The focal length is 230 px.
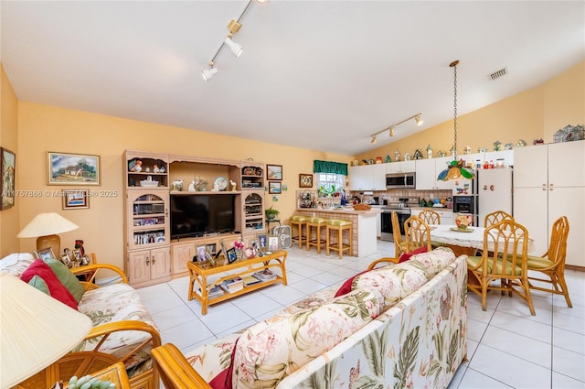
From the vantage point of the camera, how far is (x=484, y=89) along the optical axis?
421 centimetres

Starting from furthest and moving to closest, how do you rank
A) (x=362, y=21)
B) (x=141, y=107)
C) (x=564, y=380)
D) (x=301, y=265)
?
(x=301, y=265)
(x=141, y=107)
(x=362, y=21)
(x=564, y=380)

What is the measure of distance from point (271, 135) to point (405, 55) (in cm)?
279

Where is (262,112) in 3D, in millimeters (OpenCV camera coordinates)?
(-502, -1391, 3879)

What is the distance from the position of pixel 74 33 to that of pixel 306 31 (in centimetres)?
210

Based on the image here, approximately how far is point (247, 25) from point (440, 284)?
2.64m

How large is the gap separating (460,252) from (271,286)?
103 inches

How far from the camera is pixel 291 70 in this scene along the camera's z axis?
295 cm

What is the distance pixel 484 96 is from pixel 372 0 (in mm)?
3931

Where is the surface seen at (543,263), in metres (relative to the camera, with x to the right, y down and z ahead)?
(2.78, 0.76, 2.54)

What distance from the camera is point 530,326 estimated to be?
2.18 meters

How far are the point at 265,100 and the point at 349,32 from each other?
1.54 m

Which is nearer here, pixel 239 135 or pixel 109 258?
pixel 109 258

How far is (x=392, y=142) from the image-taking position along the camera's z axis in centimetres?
653

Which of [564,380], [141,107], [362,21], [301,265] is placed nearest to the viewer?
[564,380]

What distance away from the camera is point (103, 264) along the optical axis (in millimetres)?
2217

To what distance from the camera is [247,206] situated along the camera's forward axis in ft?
15.0

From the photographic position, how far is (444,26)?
252 cm

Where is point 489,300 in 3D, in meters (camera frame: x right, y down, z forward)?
(2.34, 1.26, 2.72)

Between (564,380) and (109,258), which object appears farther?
(109,258)

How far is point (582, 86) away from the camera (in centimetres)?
392

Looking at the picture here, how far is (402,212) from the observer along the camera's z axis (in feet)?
18.8

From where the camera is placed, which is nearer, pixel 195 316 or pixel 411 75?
pixel 195 316
